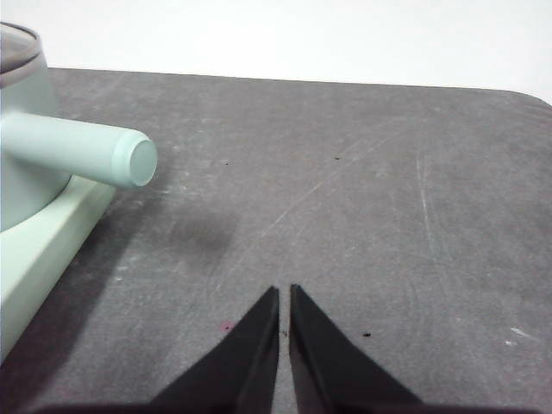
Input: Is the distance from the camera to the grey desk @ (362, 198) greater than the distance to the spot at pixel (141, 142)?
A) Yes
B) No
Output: A)
